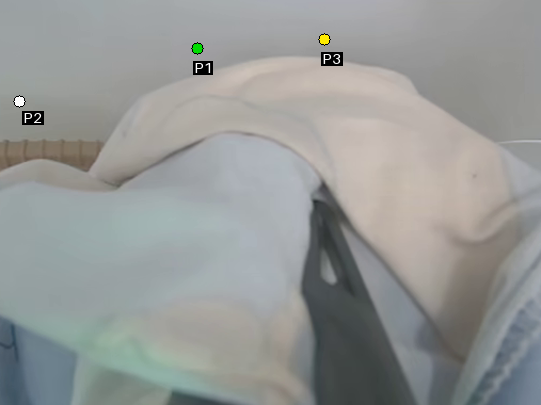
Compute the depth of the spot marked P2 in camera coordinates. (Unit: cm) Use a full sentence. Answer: By my estimate, the spot marked P2 is 22.3 centimeters from the camera.
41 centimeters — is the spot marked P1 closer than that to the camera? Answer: yes
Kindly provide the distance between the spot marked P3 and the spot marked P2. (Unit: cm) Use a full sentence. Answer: The segment joining the spot marked P3 and the spot marked P2 has a length of 13.1 centimeters.
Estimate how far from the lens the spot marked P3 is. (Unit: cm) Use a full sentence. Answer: From the lens, the spot marked P3 is about 18.3 centimeters away.
